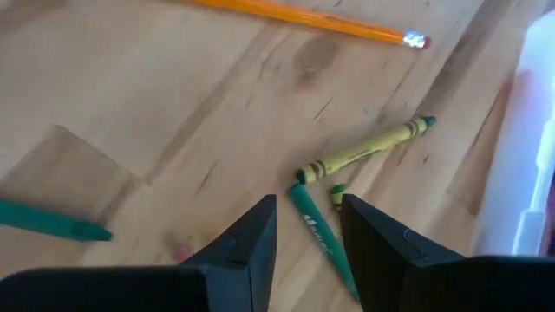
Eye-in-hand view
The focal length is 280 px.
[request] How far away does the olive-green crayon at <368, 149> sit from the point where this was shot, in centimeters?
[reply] 15.2 cm
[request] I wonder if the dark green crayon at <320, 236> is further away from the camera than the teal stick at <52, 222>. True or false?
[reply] True
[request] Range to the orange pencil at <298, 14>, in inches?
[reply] 5.7 in
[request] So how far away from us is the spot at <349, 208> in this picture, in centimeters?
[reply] 8.9 cm
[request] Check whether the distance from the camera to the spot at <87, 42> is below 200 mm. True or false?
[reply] True
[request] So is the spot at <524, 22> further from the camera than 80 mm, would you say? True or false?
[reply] True
